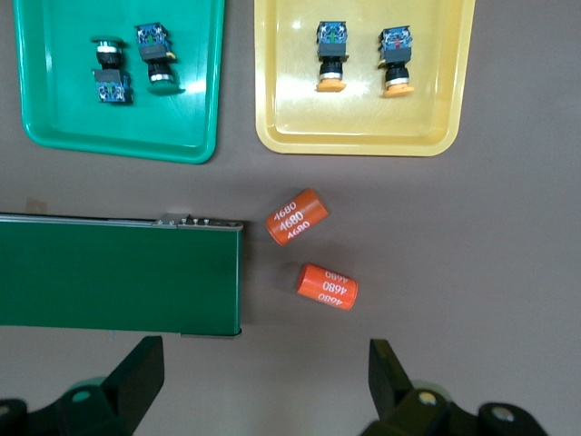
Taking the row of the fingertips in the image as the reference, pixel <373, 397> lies below it.
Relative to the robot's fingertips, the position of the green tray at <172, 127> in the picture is higher.
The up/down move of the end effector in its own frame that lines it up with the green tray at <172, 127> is 148 millimetres up.
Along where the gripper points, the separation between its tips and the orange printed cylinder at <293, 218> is 323 millimetres.
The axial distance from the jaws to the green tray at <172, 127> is 340 millimetres.
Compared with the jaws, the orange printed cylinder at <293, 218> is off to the right.
